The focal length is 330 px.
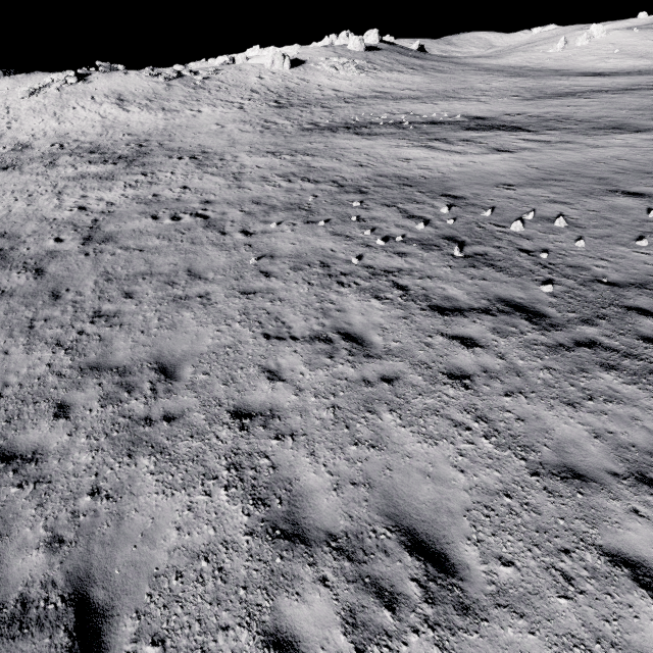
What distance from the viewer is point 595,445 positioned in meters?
4.98

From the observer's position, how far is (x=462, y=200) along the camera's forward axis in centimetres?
1333

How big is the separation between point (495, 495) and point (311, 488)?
8.47ft

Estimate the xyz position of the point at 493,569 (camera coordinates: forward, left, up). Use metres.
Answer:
(3.90, -1.99, -2.91)

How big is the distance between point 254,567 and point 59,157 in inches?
1308

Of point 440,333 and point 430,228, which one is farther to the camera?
point 430,228

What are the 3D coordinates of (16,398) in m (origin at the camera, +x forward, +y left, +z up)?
(6.70, 6.35, -1.48)

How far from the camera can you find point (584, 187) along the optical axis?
44.3 ft

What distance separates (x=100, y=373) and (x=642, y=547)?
30.8 ft

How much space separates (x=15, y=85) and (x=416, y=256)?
209 ft

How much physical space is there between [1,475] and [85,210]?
47.7 feet

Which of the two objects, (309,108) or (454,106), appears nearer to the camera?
(454,106)

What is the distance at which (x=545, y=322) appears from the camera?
284 inches

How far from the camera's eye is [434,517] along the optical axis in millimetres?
4383

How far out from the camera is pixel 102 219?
14609 mm

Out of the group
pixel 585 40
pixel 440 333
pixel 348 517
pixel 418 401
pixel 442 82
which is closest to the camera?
pixel 348 517

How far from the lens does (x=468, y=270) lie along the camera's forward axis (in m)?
9.13

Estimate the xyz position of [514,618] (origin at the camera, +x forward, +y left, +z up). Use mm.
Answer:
(3557, -2051, -3184)

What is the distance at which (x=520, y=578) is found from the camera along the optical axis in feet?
12.5

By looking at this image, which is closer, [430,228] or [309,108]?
[430,228]

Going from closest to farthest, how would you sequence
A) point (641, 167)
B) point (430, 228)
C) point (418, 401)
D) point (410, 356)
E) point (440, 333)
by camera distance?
point (418, 401) < point (410, 356) < point (440, 333) < point (430, 228) < point (641, 167)

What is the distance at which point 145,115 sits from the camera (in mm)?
35875

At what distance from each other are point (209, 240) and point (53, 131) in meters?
34.5
